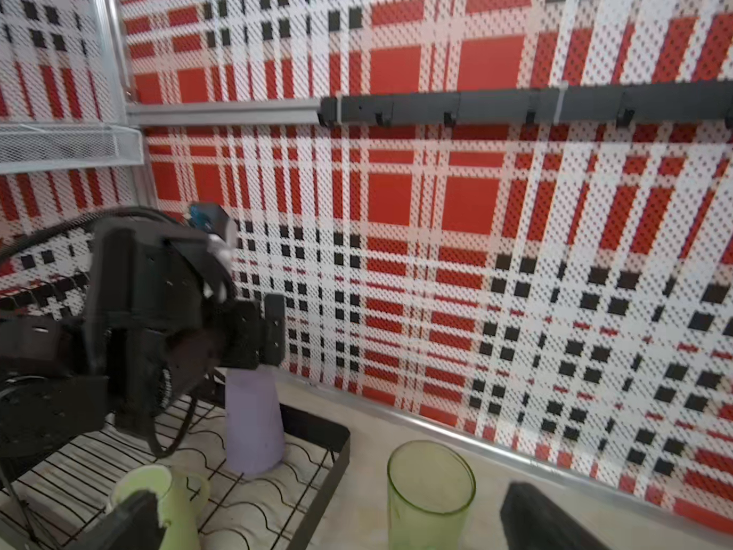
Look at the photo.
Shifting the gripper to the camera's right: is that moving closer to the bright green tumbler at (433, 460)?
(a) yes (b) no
a
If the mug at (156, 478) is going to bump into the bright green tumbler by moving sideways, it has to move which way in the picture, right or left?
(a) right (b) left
a
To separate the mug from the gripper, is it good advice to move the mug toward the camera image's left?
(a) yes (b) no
a
